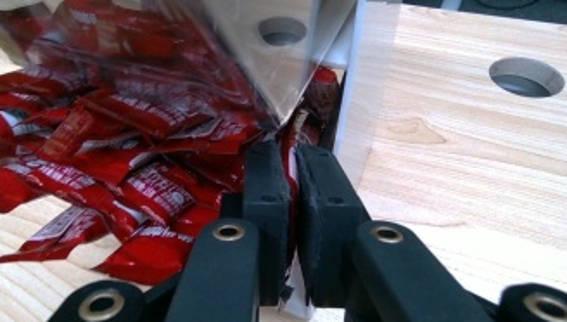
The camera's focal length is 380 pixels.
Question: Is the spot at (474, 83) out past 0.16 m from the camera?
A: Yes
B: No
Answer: A: Yes

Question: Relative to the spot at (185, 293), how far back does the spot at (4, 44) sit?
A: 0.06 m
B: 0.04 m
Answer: B: 0.04 m

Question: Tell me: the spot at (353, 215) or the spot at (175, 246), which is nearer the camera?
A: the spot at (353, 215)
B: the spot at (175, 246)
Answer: A: the spot at (353, 215)

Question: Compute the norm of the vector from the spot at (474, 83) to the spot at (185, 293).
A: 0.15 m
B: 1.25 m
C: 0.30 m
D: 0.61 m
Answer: C: 0.30 m

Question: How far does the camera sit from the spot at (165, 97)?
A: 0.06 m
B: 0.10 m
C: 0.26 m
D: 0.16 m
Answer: B: 0.10 m

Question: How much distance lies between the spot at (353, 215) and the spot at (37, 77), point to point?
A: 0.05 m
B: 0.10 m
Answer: B: 0.10 m

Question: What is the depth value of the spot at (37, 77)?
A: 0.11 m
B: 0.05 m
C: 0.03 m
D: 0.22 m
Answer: A: 0.11 m

